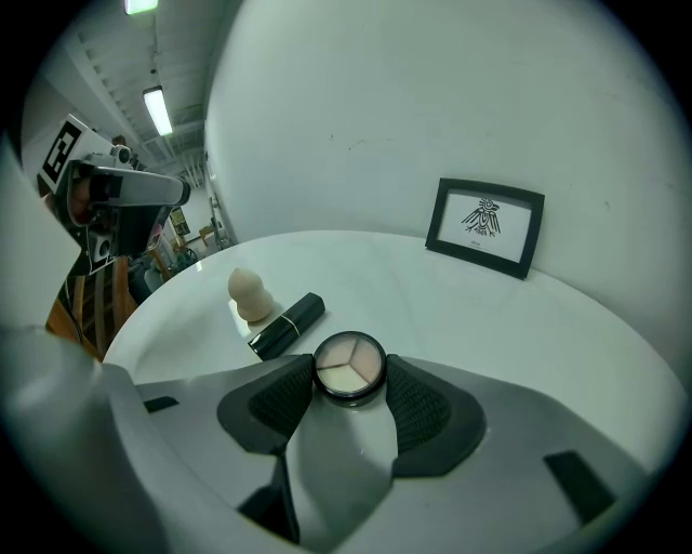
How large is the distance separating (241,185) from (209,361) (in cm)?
134.0

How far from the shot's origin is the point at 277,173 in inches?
22.18

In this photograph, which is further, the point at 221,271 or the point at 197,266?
the point at 197,266

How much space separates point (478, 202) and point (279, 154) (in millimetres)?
641

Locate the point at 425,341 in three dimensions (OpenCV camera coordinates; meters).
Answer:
(0.064, 0.052, 0.121)

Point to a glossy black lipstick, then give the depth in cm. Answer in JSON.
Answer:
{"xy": [287, 325], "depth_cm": 12.8}

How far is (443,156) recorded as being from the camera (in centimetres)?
19.5

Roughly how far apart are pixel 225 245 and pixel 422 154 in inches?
155.02

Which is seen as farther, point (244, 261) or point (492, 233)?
point (244, 261)

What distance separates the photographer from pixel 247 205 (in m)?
1.074

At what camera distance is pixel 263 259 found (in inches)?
11.82

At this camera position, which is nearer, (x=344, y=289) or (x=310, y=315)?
(x=310, y=315)

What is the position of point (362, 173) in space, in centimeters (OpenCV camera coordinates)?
(3.5, -22.2, 31.4)

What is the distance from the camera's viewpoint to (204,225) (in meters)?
3.212

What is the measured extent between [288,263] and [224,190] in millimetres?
2248

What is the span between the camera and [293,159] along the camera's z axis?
45.4 centimetres

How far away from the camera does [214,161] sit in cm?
153.8

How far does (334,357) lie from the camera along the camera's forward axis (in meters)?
0.099

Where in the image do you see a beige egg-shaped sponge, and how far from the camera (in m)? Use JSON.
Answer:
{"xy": [249, 295], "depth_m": 0.141}
